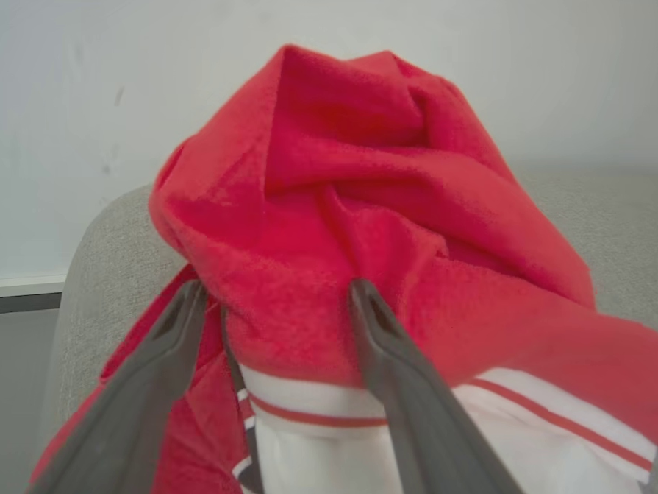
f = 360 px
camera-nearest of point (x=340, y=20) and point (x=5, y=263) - point (x=340, y=20)
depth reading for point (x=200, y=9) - 316mm
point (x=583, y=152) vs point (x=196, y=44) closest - point (x=196, y=44)
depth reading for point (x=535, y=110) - 470mm
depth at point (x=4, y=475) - 335mm
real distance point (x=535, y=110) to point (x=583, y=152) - 124mm
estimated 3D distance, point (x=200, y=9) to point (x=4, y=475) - 529mm
